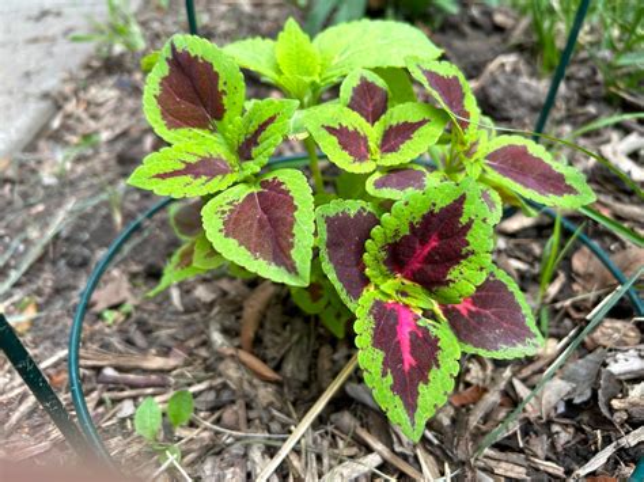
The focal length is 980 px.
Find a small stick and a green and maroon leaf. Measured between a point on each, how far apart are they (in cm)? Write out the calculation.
Small stick: at (237, 432), depth ≈ 53.7 cm
Green and maroon leaf: at (405, 360), depth ≈ 45.5 cm
Difference across the image ≈ 9.8 cm
Depth difference = 53.7 - 45.5 = 8.2 cm
Distance = √(difference across the image² + depth difference²) = √(9.8² + 8.2²) = 12.8 cm
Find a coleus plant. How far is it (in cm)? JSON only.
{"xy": [374, 202], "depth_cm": 49.5}
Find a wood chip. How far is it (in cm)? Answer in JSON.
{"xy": [252, 364], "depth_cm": 56.4}
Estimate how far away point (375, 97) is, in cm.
49.6
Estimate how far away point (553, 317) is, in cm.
57.6
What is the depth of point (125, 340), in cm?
58.5
